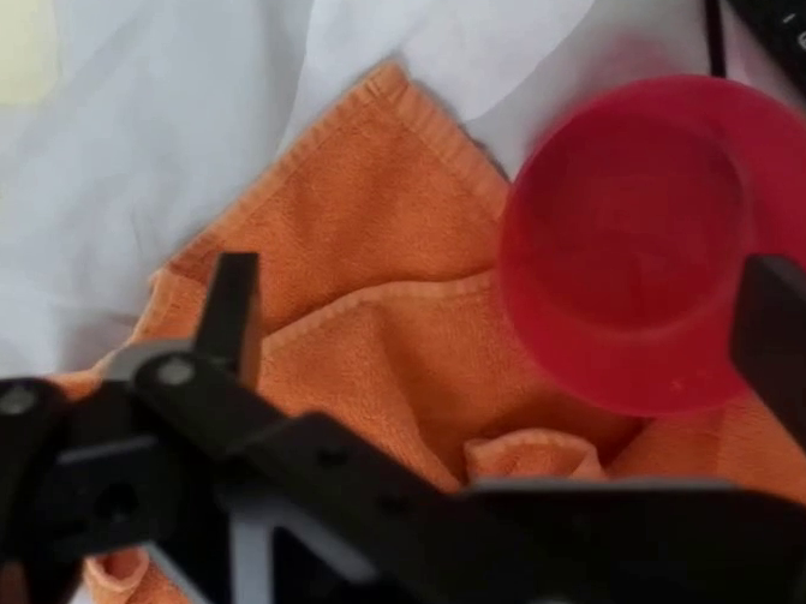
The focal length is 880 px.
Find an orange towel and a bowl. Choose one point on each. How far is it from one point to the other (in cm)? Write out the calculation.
Orange towel: pixel (401, 330), depth: about 34.6 cm
Bowl: pixel (674, 235), depth: about 34.0 cm
Gap in the image plane: about 11.1 cm
Depth gap = 34.6 - 34.0 = 0.6 cm
Total distance = sqrt(gap in the image plane^2 + depth gap^2) = sqrt(11.1^2 + 0.6^2) = 11.1 cm
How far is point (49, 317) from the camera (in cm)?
34.5
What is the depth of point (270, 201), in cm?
32.8
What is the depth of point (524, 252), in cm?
33.3
